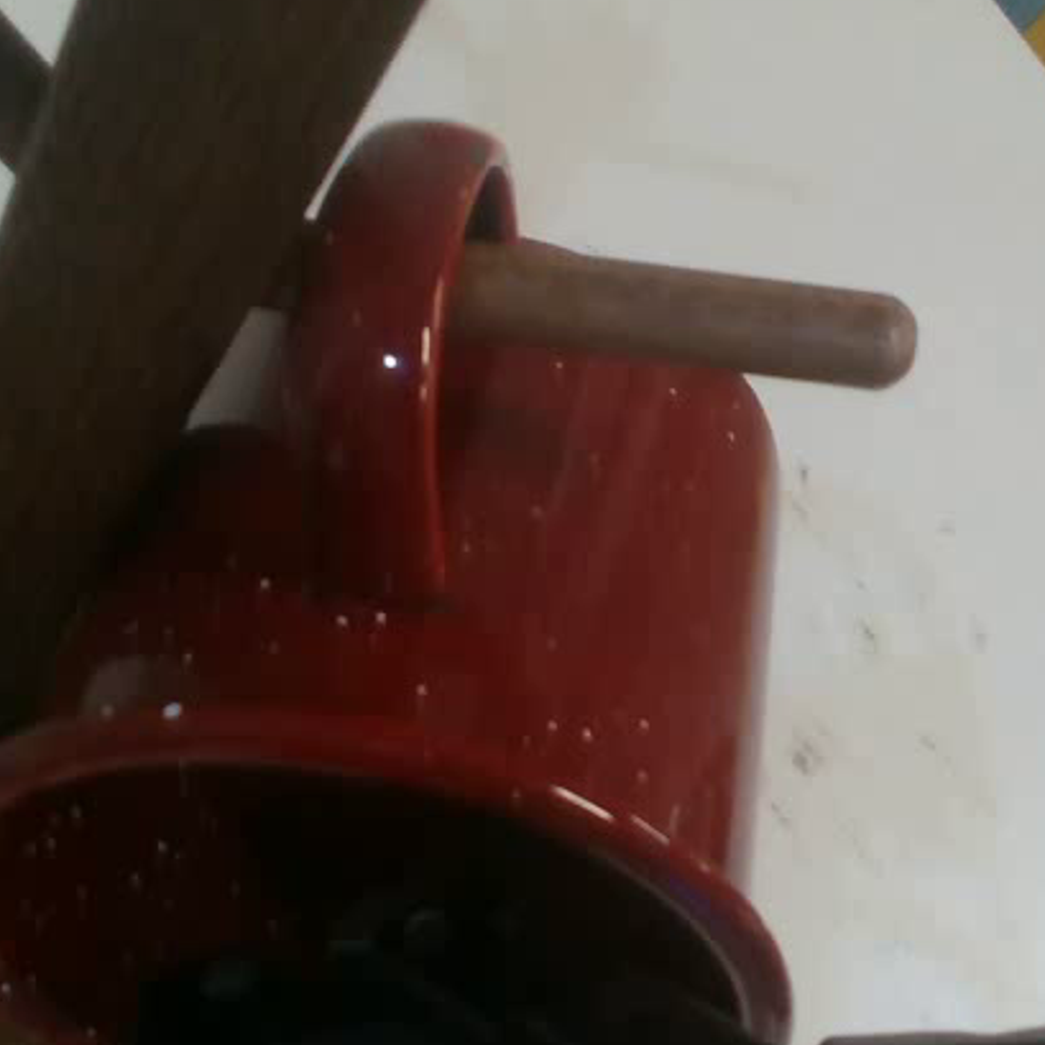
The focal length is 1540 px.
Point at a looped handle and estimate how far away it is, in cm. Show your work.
Pixel: (425, 185)
Edges: (340, 588), (435, 122)
Span in the image = √((435 − 340)² + (588 − 122)²) = 476 px
True span ≈ 4.9 cm
Depth = focal length × true span / span in the image = 1540 × 4.9 / 476 = 15.9 cm
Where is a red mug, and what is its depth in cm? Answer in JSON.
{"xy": [430, 632], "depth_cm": 15.3}
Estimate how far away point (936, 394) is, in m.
0.42
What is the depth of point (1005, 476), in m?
0.42
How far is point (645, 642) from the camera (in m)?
0.17
